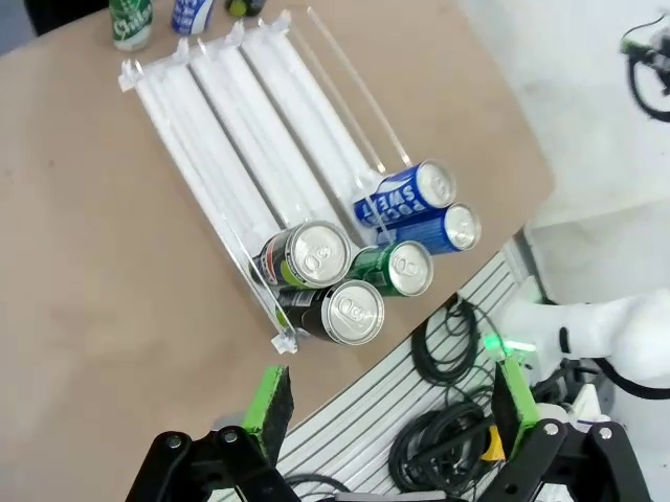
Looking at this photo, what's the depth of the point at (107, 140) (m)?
0.361 m
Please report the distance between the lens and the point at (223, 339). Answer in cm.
40.0 cm
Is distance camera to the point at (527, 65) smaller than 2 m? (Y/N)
Y
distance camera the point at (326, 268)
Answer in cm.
29.9 cm
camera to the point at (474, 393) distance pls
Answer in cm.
73.1 cm
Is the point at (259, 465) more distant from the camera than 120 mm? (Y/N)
N
